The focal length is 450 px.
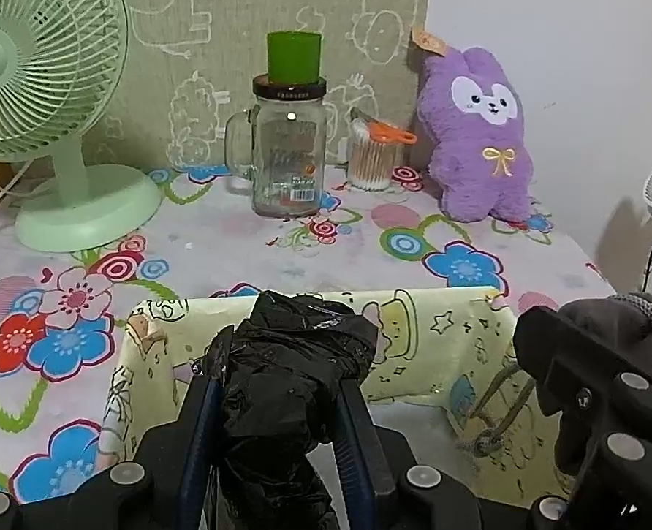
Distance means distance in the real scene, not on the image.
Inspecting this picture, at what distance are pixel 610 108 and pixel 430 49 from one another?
0.367m

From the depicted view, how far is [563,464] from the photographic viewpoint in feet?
0.356

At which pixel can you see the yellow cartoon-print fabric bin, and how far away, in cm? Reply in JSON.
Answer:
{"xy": [419, 341], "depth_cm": 24.5}

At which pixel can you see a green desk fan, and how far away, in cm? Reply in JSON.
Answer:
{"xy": [17, 85], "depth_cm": 26.3}

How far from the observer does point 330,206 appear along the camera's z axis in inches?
19.78

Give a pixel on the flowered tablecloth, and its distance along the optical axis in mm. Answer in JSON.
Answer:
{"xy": [32, 348], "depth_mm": 295}

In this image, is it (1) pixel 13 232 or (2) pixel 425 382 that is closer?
(2) pixel 425 382

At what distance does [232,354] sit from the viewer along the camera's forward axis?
12.4 cm

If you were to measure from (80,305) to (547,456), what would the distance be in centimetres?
35.5

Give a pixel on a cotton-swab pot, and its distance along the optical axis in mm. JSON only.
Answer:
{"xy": [372, 158], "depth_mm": 519}

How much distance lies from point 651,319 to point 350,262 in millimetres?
320

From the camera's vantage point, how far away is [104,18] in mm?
273

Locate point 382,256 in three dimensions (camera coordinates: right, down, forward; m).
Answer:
(0.055, -0.008, 0.433)

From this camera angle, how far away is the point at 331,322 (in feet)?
0.453

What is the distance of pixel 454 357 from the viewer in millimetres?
260

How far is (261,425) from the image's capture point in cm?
10.1

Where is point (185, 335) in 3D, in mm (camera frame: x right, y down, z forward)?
(-70, 35, 215)

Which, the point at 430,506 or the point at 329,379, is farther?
the point at 329,379

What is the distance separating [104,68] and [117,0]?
58mm

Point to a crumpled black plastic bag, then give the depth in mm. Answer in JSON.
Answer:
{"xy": [288, 443], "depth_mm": 99}

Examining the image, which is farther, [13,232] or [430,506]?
[13,232]

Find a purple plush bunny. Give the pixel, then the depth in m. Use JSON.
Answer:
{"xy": [478, 136], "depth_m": 0.476}

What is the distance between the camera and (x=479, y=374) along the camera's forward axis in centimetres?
24.1
